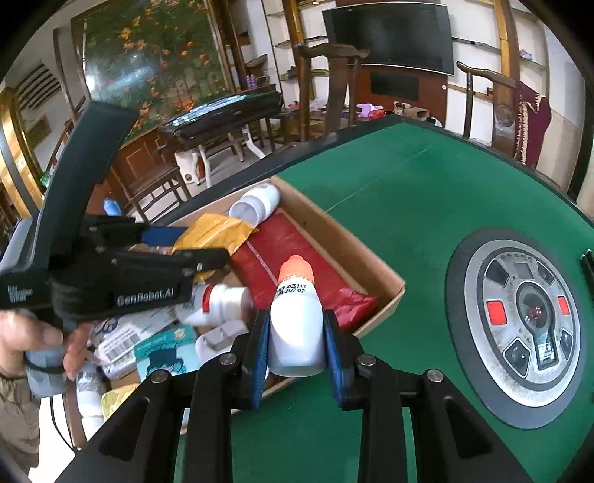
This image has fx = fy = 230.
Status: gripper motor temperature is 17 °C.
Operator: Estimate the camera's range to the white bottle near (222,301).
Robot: Maybe 15.4 cm.
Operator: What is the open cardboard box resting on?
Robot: The cardboard box is resting on the green table.
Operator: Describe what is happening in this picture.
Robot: A gripper holds a small white bottle over a green game table, near a box of assorted bottles and packets and another hand-held gripper, in a furnished room.
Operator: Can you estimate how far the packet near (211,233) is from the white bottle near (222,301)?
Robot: It comes to 5.9 cm.
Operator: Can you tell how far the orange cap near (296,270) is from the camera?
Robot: It's about 12.9 cm away.
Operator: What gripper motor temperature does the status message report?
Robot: The reported gripper motor temperature is 17 °C.
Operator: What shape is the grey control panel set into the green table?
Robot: The control panel is oval.
